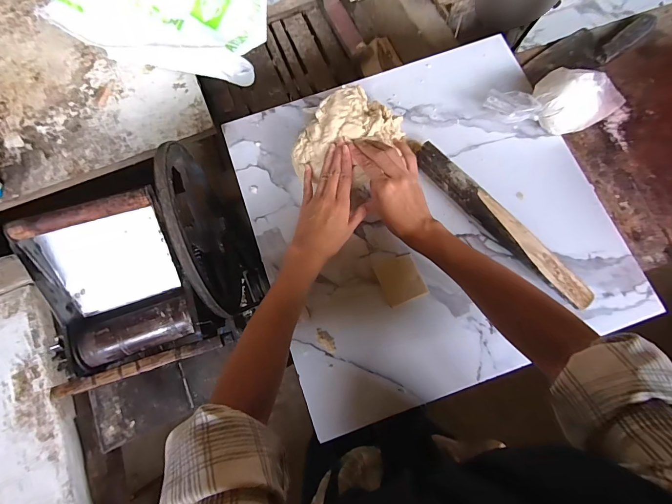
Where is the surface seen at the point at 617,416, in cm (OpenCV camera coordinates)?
(20.5, 12.0, 25.4)

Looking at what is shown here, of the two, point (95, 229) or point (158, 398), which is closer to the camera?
point (158, 398)

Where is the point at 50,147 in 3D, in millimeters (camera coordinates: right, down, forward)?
(-650, -237, 790)

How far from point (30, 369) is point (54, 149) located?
478 mm

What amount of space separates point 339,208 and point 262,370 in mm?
219

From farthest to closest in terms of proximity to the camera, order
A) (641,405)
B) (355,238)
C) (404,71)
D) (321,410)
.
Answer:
(404,71), (355,238), (321,410), (641,405)

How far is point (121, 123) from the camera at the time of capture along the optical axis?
0.805 meters

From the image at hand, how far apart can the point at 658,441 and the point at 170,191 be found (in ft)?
1.551

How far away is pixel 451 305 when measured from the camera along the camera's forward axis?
1.577 feet

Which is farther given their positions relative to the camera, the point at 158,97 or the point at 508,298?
the point at 158,97

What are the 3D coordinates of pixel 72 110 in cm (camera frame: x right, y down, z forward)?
(-61.7, -33.0, 81.2)

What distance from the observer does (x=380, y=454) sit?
17.84 inches

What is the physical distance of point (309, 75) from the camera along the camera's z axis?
1.038 metres

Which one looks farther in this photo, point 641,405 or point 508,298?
point 508,298

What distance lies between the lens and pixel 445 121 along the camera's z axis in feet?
1.813

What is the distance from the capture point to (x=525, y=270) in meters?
0.480

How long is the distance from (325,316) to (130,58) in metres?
0.824

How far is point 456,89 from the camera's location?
56.9 centimetres

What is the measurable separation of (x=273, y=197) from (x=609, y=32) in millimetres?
631

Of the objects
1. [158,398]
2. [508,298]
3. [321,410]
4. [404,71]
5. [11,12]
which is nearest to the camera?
[508,298]

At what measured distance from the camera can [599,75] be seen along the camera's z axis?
0.513m

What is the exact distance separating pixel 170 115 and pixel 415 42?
64.5 centimetres

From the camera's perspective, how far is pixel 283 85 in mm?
1027
